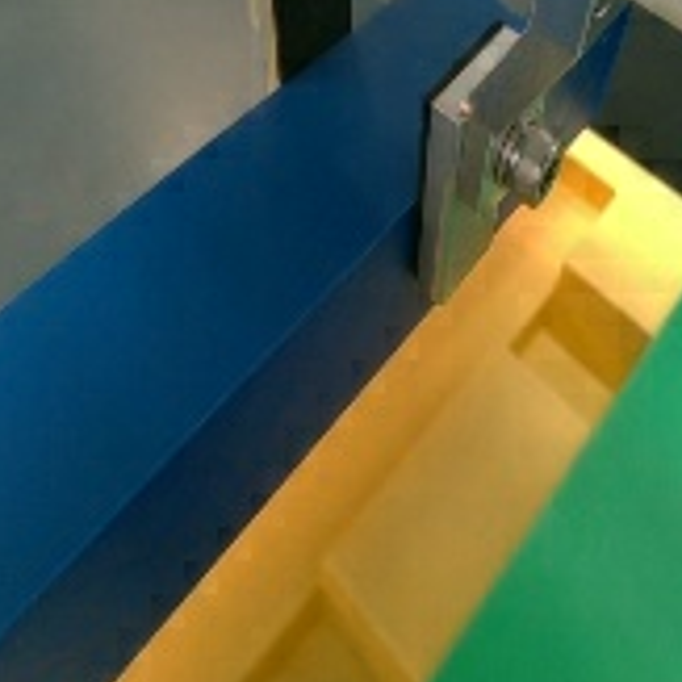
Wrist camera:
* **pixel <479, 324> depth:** 19.5 centimetres
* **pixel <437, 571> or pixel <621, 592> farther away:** pixel <437, 571>
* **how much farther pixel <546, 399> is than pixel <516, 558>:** 4.8 centimetres
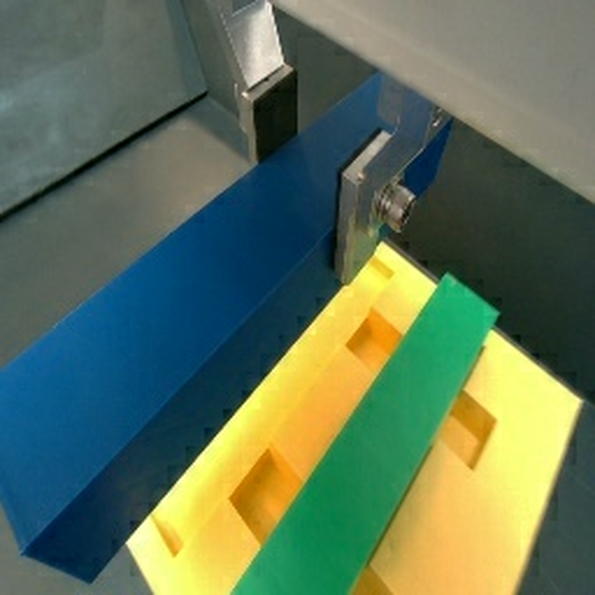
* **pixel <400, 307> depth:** 25.9 centimetres
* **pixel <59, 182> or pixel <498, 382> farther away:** pixel <59, 182>
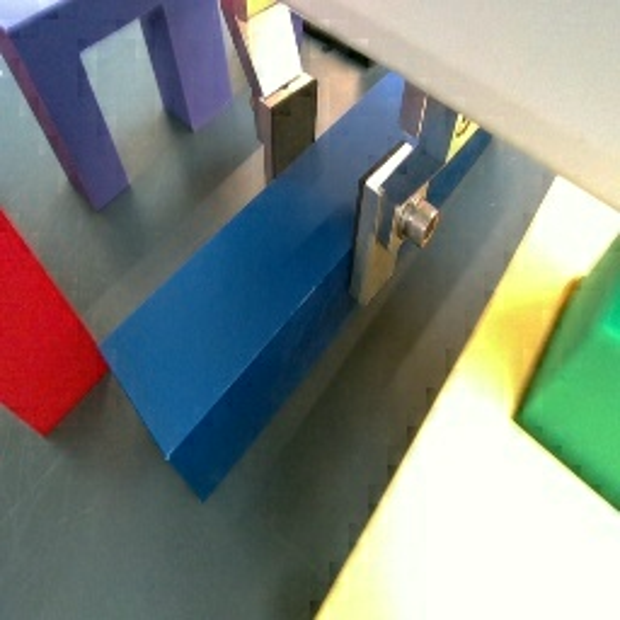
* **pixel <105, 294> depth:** 16.2 centimetres
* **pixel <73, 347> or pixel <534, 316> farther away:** pixel <73, 347>
